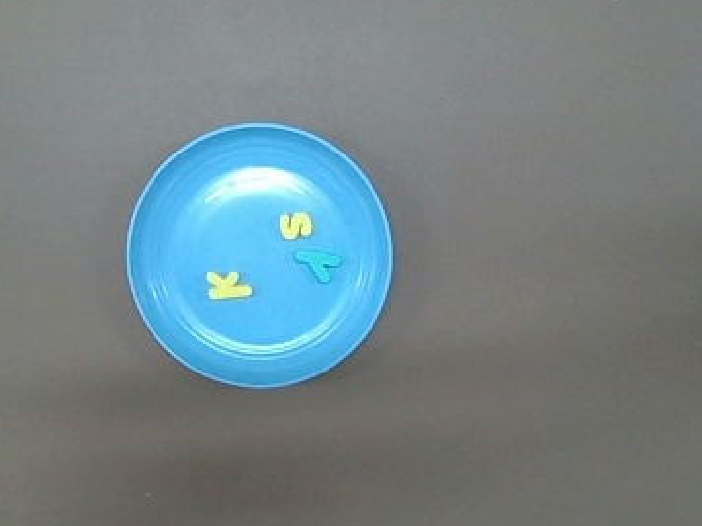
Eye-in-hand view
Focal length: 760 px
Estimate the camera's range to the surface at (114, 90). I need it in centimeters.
56.2 cm.
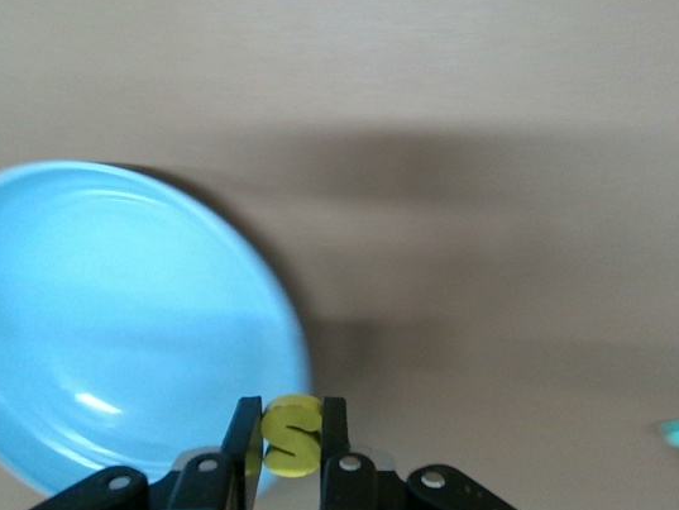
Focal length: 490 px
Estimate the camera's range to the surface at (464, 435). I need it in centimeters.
25.5 cm.
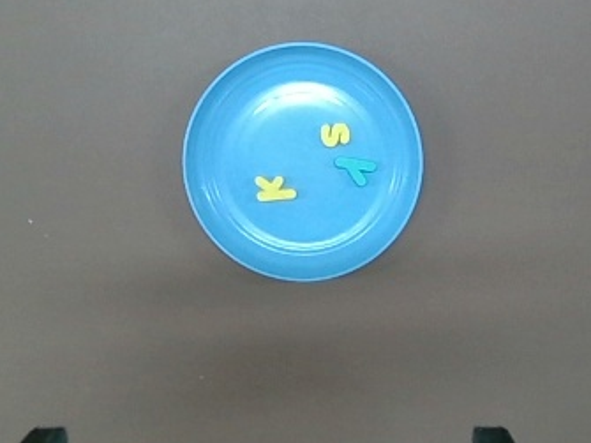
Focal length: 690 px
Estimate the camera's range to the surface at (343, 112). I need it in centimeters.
57.2 cm.
